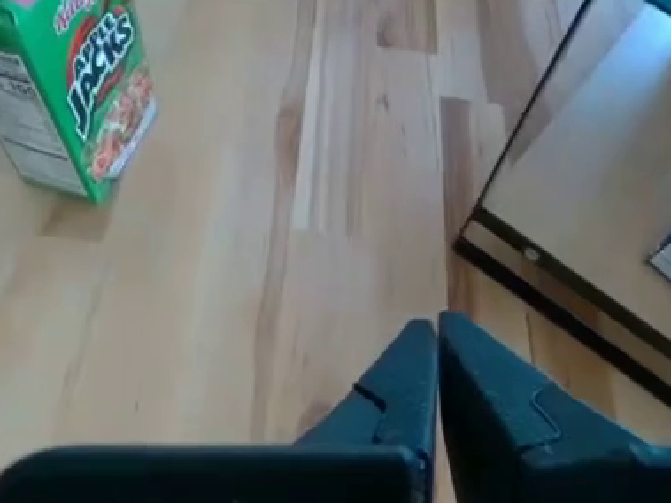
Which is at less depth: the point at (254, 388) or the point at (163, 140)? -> point at (254, 388)
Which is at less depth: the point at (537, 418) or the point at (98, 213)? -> point at (537, 418)
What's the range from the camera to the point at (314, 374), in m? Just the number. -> 0.283
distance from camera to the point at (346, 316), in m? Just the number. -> 0.299
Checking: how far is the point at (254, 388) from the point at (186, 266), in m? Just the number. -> 0.074
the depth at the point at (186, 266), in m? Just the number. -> 0.304
